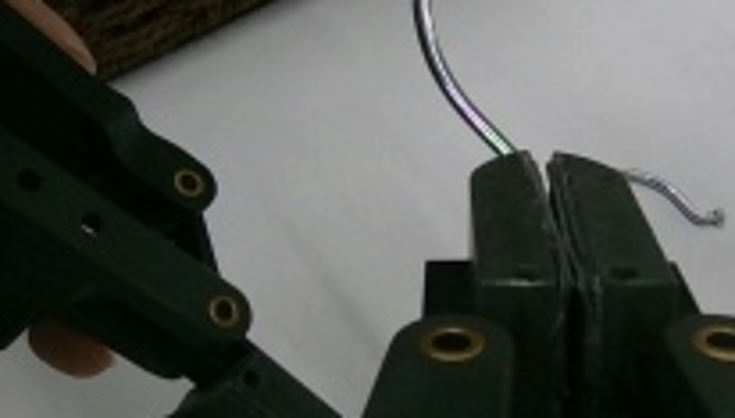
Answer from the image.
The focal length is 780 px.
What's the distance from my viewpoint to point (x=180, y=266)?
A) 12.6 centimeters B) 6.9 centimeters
A
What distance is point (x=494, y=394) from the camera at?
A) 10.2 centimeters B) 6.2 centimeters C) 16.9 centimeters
B
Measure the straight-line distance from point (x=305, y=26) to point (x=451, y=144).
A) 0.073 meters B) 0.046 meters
A
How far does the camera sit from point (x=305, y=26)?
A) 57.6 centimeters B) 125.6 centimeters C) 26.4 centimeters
C
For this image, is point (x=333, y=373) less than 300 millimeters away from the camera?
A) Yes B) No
A
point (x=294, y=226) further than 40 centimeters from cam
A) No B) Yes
A
